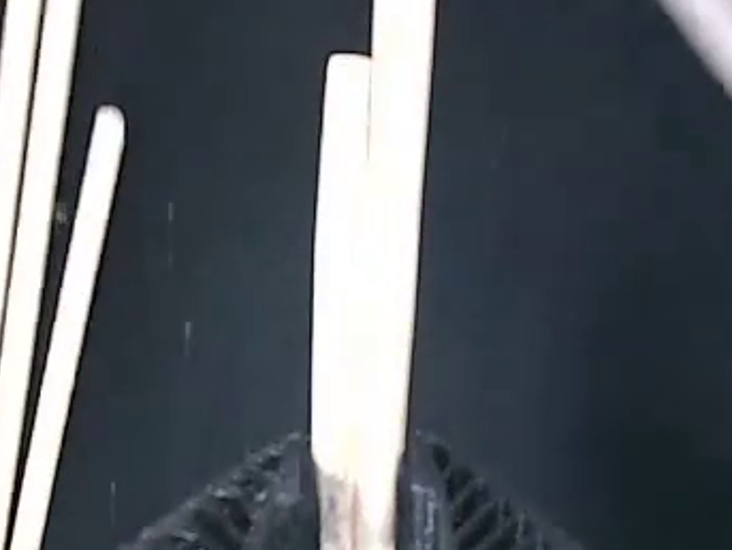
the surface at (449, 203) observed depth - 203 millimeters
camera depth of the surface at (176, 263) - 202 millimeters
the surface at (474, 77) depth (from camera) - 202 millimeters
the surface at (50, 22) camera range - 197 millimeters
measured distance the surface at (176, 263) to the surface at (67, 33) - 49 millimeters
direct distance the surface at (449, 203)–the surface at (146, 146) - 63 millimeters
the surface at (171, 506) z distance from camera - 204 millimeters
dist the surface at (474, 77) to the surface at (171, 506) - 110 millimeters
